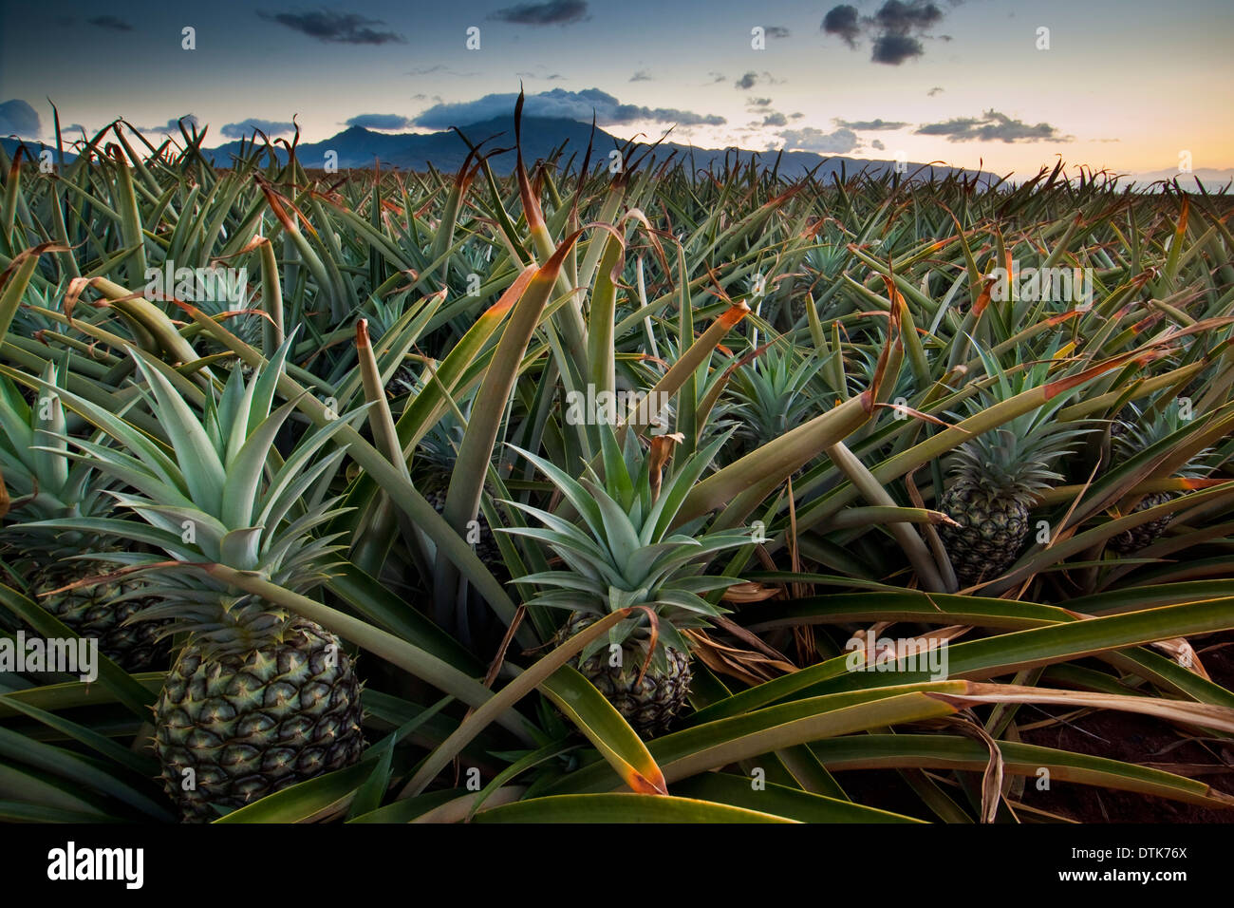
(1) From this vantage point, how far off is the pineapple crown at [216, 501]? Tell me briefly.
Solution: Its depth is about 496 mm.
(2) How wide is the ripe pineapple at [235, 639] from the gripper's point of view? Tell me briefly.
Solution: I'd estimate 115 mm.
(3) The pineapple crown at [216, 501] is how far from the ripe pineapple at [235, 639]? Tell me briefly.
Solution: ~97 mm
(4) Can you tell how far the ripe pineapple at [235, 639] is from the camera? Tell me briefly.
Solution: About 521 mm.
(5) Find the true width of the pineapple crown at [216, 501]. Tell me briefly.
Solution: It measures about 201 mm.
